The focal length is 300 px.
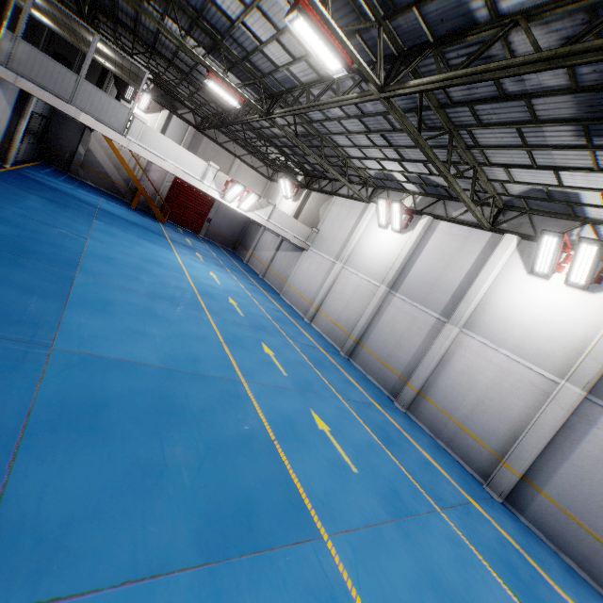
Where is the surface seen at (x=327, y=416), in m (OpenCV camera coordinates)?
(0.73, 3.25, 8.48)

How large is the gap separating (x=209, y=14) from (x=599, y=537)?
1951 centimetres

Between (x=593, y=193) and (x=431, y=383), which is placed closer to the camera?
(x=593, y=193)

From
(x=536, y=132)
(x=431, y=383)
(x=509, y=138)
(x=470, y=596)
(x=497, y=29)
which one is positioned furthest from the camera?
(x=431, y=383)

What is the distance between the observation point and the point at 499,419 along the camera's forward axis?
9969mm

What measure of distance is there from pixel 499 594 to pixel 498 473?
451cm

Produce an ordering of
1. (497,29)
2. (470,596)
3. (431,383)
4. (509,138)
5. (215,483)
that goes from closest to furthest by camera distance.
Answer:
(215,483) → (470,596) → (497,29) → (509,138) → (431,383)

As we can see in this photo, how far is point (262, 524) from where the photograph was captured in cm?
438

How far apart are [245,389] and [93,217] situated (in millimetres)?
13466

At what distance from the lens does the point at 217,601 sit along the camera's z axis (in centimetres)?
325

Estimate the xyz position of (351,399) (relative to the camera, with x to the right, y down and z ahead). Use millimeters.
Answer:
(1776, 3470, 10625)

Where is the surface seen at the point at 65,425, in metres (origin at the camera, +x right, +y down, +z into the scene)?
(-3.29, 1.73, 4.20)

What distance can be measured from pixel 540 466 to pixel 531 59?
402 inches

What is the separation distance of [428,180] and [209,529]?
14.7 metres

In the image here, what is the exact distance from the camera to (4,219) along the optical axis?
9406 millimetres

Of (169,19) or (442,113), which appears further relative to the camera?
(169,19)

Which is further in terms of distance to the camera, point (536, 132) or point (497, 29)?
point (536, 132)

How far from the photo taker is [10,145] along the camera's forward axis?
49.5ft

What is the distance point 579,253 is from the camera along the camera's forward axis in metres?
9.04

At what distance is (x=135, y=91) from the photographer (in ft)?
72.0

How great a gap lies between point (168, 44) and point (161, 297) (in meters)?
13.5

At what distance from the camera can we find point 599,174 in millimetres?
7895

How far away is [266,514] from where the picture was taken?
4551 mm
